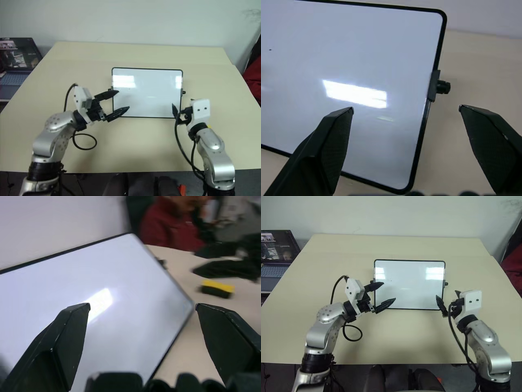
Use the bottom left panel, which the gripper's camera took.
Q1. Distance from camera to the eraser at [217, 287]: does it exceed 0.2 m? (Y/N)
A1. Y.

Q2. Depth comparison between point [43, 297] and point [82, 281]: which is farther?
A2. Point [82, 281].

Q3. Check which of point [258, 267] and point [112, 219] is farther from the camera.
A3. Point [112, 219].

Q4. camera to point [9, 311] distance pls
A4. 0.15 m.

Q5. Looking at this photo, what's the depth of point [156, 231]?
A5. 0.91 m.

